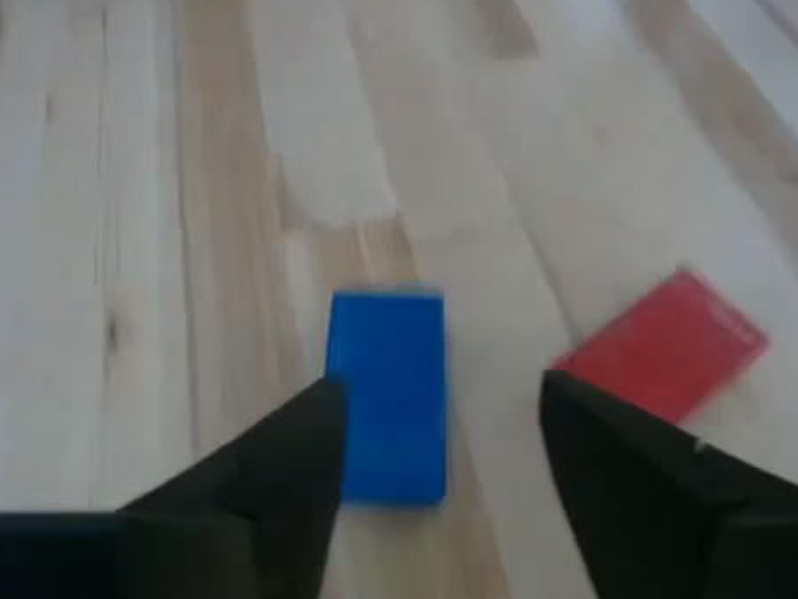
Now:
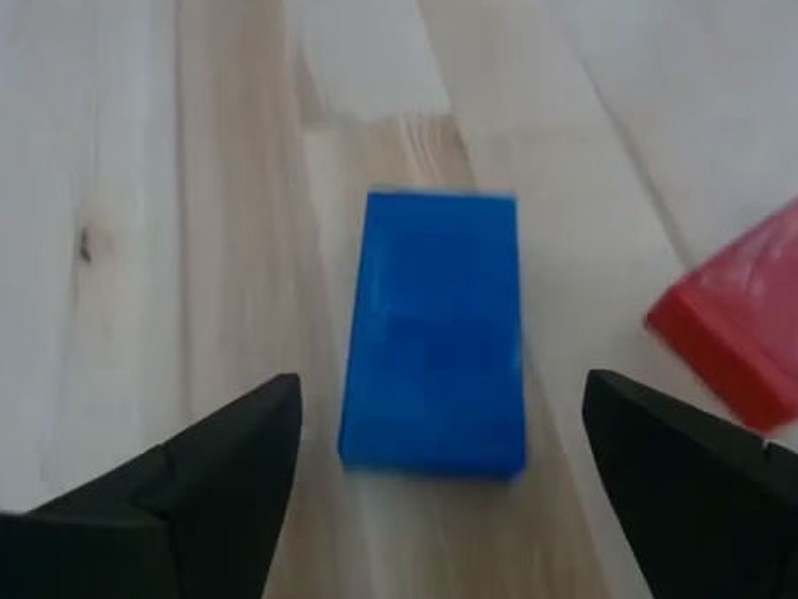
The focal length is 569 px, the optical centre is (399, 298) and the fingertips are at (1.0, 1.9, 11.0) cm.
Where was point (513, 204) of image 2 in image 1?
[441, 301]
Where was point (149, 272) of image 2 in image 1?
[164, 355]
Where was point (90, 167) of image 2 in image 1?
[112, 270]
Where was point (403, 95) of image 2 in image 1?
[361, 204]
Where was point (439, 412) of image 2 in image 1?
[386, 457]
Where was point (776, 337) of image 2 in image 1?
[631, 397]
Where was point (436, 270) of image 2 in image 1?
[384, 350]
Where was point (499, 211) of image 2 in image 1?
[431, 307]
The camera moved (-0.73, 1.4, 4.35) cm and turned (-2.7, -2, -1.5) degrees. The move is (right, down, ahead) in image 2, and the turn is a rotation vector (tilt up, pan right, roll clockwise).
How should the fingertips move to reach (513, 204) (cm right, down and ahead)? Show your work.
Same point in image 1: (441, 301)
Lens distortion: small
Corrected for the turn = (441, 301) rotated by (2.7, 2, 1.5) degrees = (461, 276)
Parallax in y = 276 - 204 = 72 px
Pixels from centre = 276 - 298 = -22 px
Depth = (focal length × move down - pixels from centre × move ahead) / parallax = (569 × 1.4 - (-22) × 4.35) / 72 = (796.6 - (-95.7)) / 72 = 892.3 / 72 = 12.4 cm
Right of the camera = (x - centre x) × depth / focal length = (513 - 399) × 12.4 / 569 = 2.5 cm
Down from the camera = (y - centre y) × depth / focal length = (204 - 298) × 12.4 / 569 = -2.0 cm
From the fingertips = (right, down, depth) - fingertips = (2.5, -2.0, 12.4) - (1.0, 1.9, 11.0) = (1.5, -3.9, 1.4) cm
Between the fingers? no
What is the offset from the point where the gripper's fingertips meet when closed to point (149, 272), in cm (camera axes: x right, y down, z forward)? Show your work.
Same point in image 1: (164, 355)
Lens distortion: small
Corrected for the turn = (164, 355) rotated by (2.7, 2, 1.5) degrees = (187, 322)
Parallax in y = 322 - 272 = 50 px
Pixels from centre = 322 - 298 = 24 px
Depth = (focal length × move down - pixels from centre × move ahead) / parallax = (569 × 1.4 - 24 × 4.35) / 50 = (796.6 - 104.4) / 50 = 692.2 / 50 = 13.8 cm
Right of the camera = (x - centre x) × depth / focal length = (149 - 399) × 13.8 / 569 = -6.1 cm
Down from the camera = (y - centre y) × depth / focal length = (272 - 298) × 13.8 / 569 = -0.6 cm
From the fingertips = (right, down, depth) - fingertips = (-6.1, -0.6, 13.8) - (1.0, 1.9, 11.0) = (-7.1, -2.5, 2.8) cm
Between the fingers? no
